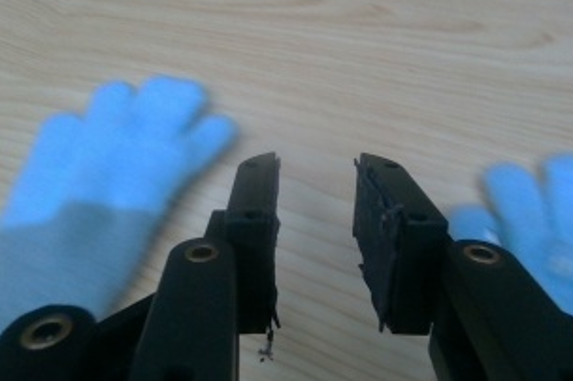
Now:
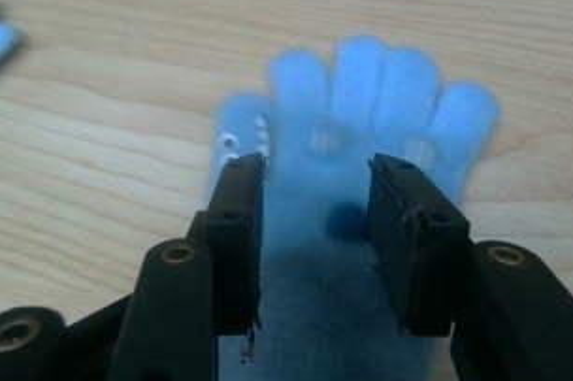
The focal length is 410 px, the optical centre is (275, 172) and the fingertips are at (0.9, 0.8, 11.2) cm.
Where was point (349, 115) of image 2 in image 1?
out of view
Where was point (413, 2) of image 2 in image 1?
out of view
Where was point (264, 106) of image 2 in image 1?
[489, 221]
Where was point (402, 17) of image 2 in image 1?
out of view
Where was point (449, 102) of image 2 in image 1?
out of view
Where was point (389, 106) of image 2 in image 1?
out of view
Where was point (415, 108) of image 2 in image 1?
out of view
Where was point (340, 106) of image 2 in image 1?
[566, 228]
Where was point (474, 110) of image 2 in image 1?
out of view
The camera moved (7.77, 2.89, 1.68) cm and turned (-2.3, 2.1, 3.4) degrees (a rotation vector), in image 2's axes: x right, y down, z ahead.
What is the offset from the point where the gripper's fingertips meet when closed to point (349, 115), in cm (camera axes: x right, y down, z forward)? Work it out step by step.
Same point in image 1: out of view, so can't triangulate
Depth by eye ≈ 12.9 cm
Right of the camera = (x − centre x) × depth ÷ focal length = (349 − 275) × 12.9 ÷ 410 = 2.3 cm
Down from the camera = (y − centre y) × depth ÷ focal length = (115 − 172) × 12.9 ÷ 410 = -1.8 cm
Offset = (right, down, depth) − fingertips = (2.3, -1.8, 12.9) − (0.9, 0.8, 11.2) = (1.4, -2.6, 1.7) cm
Between the fingers? no
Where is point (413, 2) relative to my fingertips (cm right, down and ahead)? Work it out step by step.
Same point in image 1: out of view, so can't triangulate
Depth by eye ≈ 16.1 cm
Right of the camera = (x − centre x) × depth ÷ focal length = (413 − 275) × 16.1 ÷ 410 = 5.4 cm
Down from the camera = (y − centre y) × depth ÷ focal length = (2 − 172) × 16.1 ÷ 410 = -6.7 cm
Offset = (right, down, depth) − fingertips = (5.4, -6.7, 16.1) − (0.9, 0.8, 11.2) = (4.5, -7.5, 4.9) cm
Between the fingers? no
